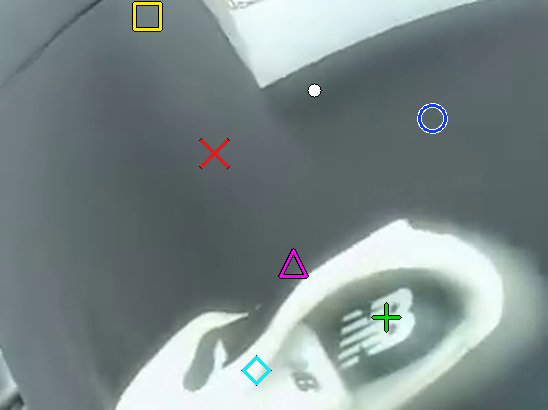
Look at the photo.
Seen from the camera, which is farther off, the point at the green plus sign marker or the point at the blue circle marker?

The point at the blue circle marker

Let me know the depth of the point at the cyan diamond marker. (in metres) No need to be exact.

0.17 m

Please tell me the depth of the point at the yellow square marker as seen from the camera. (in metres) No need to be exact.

0.32 m

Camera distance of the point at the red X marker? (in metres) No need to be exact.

0.28 m

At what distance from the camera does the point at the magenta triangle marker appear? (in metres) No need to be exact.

0.26 m

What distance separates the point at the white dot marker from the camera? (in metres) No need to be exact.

0.28 m

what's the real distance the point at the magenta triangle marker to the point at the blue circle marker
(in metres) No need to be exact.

0.15 m

